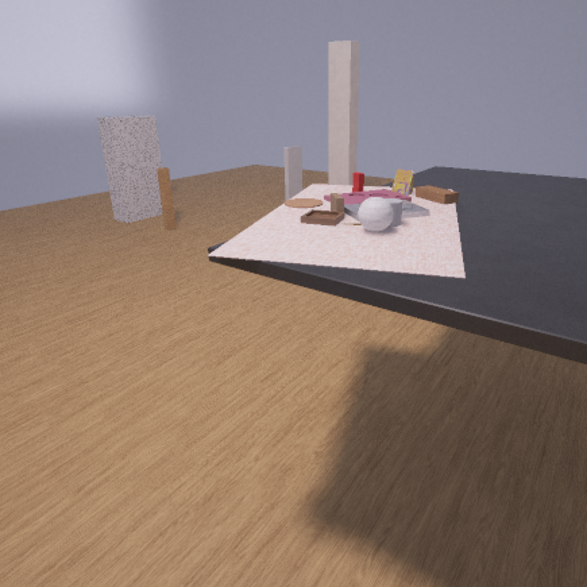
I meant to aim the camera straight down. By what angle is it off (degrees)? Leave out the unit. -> 65
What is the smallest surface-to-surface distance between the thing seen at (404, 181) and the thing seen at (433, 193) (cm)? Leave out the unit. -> 2.5
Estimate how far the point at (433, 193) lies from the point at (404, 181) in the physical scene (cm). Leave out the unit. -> 12.2
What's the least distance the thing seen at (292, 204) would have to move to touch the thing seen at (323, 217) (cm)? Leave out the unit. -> 7.4
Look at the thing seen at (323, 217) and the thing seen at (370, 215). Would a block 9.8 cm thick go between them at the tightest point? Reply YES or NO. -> NO.
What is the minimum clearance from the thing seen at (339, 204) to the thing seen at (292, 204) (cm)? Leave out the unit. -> 5.1
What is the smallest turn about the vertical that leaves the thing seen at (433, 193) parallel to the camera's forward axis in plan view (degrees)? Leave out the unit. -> 25
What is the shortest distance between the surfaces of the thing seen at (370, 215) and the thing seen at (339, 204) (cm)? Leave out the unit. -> 9.7
